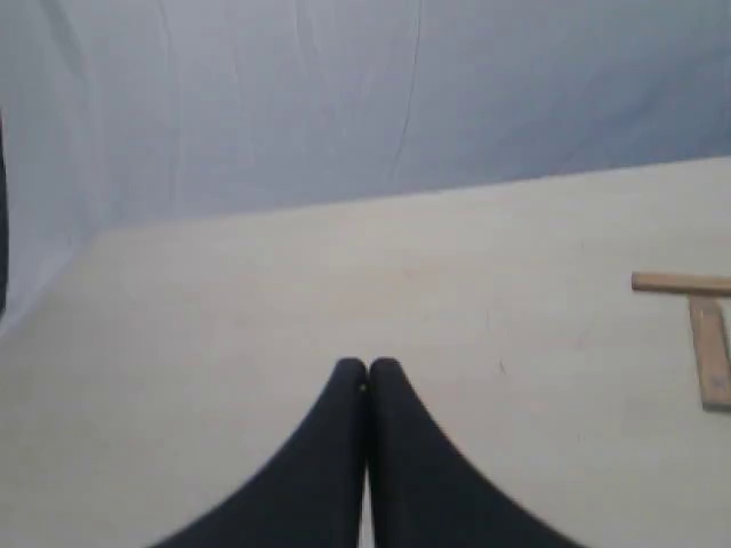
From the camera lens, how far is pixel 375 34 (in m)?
0.70

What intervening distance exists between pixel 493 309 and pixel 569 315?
0.196 ft

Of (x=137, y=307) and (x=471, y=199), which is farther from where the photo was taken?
(x=471, y=199)

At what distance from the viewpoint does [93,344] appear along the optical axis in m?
0.53

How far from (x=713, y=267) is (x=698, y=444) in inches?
8.26

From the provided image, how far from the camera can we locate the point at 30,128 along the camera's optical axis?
2.149ft

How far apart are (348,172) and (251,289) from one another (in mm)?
272

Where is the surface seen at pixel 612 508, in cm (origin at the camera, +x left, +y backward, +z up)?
(-13.3, -30.4, -13.9)

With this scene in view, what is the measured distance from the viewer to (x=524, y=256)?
0.55 meters

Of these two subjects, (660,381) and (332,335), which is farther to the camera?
(332,335)

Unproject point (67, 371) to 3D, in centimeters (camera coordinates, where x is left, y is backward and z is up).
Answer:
(26.2, -50.3, -10.9)

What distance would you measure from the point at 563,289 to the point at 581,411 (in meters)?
0.14

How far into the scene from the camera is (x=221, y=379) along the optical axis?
0.46 meters

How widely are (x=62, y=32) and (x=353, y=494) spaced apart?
2.541 feet

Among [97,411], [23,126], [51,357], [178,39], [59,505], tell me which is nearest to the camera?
[59,505]

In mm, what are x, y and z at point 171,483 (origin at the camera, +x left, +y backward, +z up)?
(125, -371, -153)

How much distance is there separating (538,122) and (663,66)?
0.515 ft

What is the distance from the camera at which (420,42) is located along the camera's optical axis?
0.71m

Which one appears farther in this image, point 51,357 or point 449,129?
point 449,129

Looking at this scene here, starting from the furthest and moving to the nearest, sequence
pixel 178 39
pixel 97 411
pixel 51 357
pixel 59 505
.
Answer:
1. pixel 178 39
2. pixel 51 357
3. pixel 97 411
4. pixel 59 505

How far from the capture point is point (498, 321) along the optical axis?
1.519ft

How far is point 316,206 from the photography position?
74.7cm

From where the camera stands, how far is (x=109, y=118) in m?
0.74
